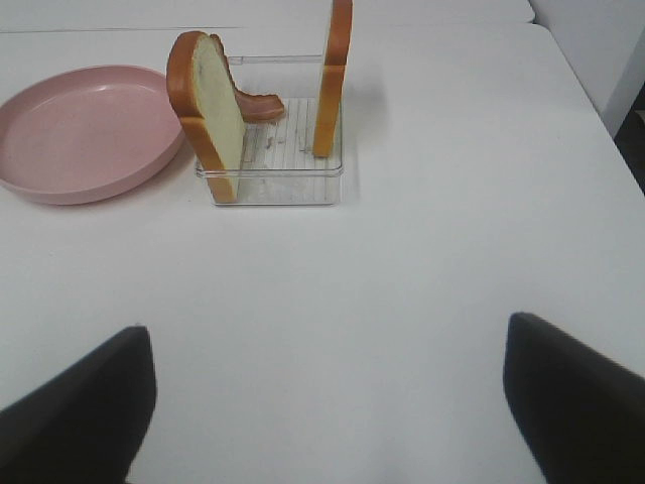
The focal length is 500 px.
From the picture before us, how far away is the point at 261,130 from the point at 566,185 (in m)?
0.314

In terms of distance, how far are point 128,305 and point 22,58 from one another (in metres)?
0.437

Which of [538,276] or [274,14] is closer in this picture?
[538,276]

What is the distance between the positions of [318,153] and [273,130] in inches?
2.88

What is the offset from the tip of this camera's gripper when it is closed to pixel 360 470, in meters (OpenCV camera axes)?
(0.024, 0.126, 0.204)

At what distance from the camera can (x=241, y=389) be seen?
361mm

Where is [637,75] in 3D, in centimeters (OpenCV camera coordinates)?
(32.6, -15.4, 52.8)

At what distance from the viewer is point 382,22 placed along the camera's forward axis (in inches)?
27.23

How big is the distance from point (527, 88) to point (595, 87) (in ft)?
0.239

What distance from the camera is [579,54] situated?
0.604m

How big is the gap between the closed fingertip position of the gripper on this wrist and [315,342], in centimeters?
26.9

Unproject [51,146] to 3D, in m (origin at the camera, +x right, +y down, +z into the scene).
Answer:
(-0.284, -0.081, 0.533)

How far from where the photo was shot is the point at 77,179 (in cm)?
50.0

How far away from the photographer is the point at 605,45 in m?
0.553

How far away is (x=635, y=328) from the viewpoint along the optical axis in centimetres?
38.5

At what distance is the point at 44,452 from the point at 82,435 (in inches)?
0.47

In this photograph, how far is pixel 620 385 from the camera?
84 mm

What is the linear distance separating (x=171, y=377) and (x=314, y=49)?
0.452 m

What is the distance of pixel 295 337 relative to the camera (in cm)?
38.7

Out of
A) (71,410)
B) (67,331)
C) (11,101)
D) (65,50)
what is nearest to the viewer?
(71,410)

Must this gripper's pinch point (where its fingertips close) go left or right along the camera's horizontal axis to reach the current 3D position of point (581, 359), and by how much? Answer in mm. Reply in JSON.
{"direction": "right", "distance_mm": 47}

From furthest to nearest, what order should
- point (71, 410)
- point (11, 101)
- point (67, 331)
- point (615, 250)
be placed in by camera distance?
point (11, 101), point (615, 250), point (67, 331), point (71, 410)

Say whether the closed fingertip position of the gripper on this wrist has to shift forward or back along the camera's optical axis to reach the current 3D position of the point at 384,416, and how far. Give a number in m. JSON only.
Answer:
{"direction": "forward", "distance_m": 0.225}

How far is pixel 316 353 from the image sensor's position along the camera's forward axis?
1.239ft

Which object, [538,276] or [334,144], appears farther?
[334,144]

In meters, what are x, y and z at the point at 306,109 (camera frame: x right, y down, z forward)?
(-0.018, -0.130, 0.573)
